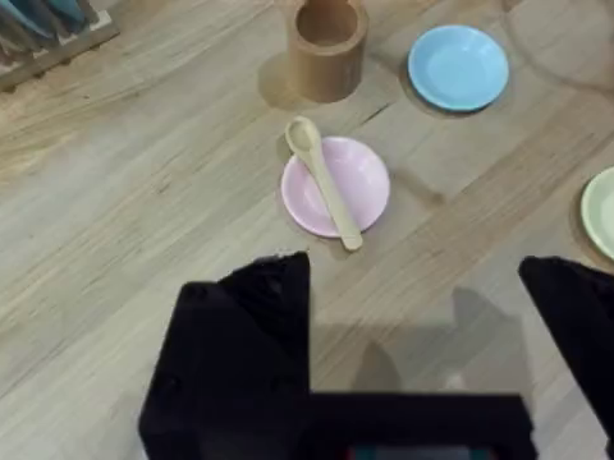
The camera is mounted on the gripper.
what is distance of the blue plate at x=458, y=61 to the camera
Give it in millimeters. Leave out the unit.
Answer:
380
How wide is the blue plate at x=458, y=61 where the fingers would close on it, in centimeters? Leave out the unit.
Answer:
7.9
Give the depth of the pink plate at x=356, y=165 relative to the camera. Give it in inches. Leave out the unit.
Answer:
13.8
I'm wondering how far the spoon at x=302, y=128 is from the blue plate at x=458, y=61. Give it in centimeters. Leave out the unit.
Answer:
14.4
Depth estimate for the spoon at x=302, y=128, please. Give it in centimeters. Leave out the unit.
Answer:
34.9
